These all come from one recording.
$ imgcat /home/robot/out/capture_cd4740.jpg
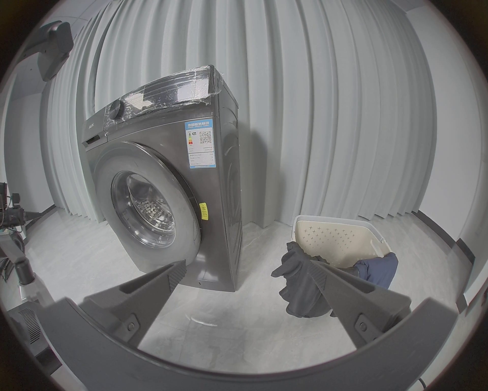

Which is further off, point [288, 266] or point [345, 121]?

point [345, 121]

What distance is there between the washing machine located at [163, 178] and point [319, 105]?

93.2 cm

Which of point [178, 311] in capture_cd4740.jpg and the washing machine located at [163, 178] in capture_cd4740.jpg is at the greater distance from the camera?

point [178, 311] in capture_cd4740.jpg

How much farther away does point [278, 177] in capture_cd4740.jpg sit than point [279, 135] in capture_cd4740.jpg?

12.9 cm

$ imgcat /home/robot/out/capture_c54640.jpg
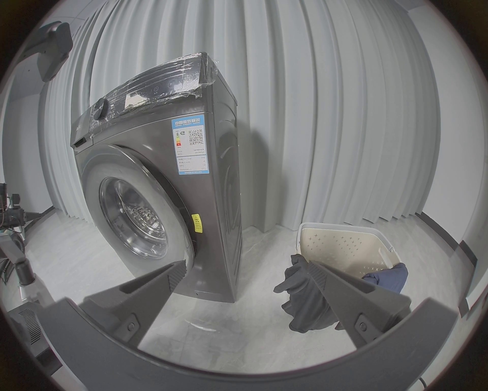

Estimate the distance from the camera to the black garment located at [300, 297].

28.2 cm

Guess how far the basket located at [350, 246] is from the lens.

45.9 cm

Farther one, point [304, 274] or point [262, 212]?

point [262, 212]

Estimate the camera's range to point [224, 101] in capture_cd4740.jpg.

30.1 cm

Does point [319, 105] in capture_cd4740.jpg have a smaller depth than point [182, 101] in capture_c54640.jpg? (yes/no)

no

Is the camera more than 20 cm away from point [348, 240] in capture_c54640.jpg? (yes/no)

yes

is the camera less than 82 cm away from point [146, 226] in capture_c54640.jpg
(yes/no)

yes

